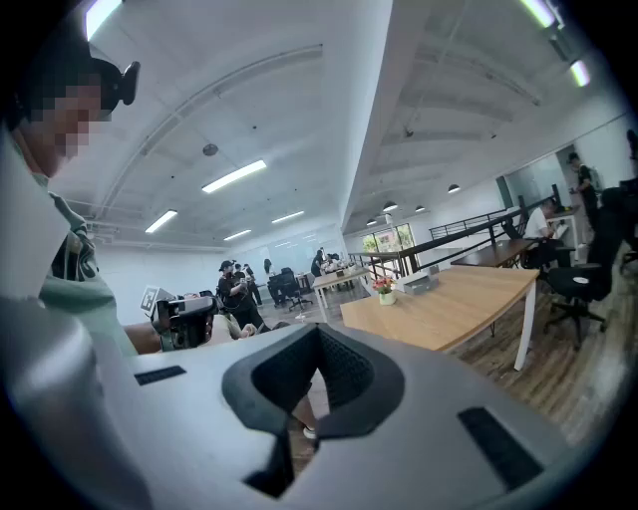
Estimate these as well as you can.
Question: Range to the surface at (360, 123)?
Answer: 116.2 centimetres from the camera.

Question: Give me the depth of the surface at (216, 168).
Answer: It's 275.9 centimetres away.

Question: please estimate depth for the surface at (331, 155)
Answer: 358.9 centimetres.

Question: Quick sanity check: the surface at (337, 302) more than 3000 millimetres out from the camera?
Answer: yes

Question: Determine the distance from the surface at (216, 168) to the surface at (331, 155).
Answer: Just about 284.1 centimetres.

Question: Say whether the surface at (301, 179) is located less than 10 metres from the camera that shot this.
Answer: yes

